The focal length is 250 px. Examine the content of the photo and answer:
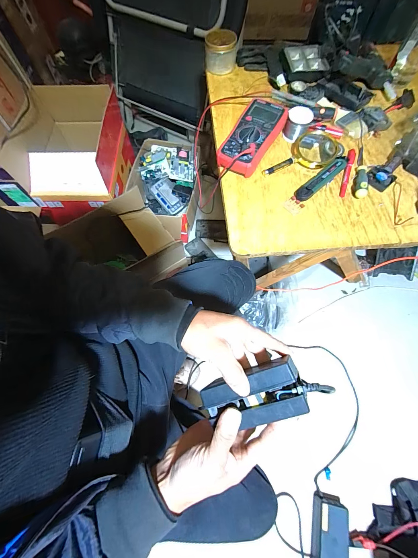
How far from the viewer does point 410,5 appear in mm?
974

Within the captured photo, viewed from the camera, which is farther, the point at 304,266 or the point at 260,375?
the point at 304,266

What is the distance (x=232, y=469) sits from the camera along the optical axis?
295mm

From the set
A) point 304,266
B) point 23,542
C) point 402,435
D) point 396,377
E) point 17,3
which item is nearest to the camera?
point 23,542

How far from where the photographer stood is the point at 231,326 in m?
0.319

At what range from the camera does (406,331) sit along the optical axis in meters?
0.972

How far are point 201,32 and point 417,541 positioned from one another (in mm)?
1644

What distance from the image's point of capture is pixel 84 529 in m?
0.269

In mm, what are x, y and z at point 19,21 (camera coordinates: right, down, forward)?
(-813, -1102, 1057)

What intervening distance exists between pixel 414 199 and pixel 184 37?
0.902 m

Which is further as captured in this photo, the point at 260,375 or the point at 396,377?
the point at 396,377

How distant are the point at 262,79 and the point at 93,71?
1009 millimetres

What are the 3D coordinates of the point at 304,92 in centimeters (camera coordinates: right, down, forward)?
(23.7, -45.9, 60.9)

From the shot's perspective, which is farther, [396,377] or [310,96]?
[396,377]

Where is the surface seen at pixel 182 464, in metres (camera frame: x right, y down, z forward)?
(-0.030, 0.212, 0.282)

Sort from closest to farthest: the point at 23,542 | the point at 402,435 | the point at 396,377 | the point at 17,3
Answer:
1. the point at 23,542
2. the point at 402,435
3. the point at 396,377
4. the point at 17,3

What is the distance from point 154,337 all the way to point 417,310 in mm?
1094

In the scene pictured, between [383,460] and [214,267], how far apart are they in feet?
2.802

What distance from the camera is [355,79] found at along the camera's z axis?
0.631 m

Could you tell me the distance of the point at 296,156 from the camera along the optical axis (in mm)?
534

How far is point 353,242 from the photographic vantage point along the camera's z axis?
0.477 meters

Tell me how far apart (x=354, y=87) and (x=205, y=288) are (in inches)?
25.04

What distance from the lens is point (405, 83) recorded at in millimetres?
642
